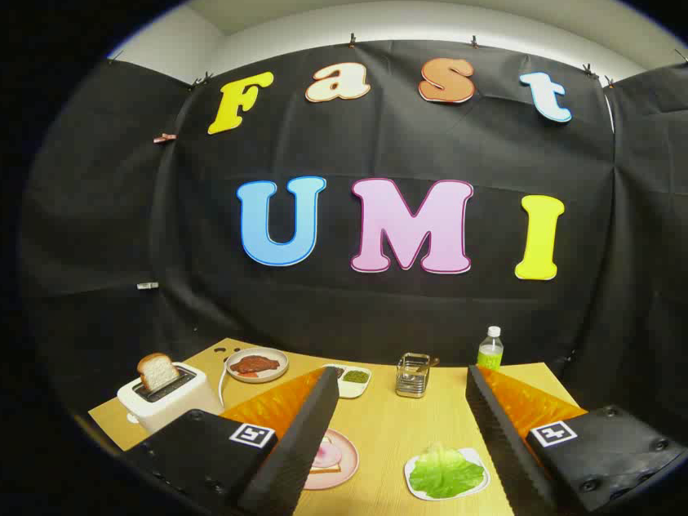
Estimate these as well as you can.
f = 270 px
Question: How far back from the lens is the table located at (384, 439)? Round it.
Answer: Approximately 44 cm.

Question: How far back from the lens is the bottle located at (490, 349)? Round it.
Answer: Approximately 54 cm.

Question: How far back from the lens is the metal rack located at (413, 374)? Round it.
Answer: Approximately 60 cm.

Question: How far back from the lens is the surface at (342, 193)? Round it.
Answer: Approximately 84 cm.

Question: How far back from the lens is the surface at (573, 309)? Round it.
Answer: Approximately 70 cm.

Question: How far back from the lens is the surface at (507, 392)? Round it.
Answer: Approximately 9 cm.

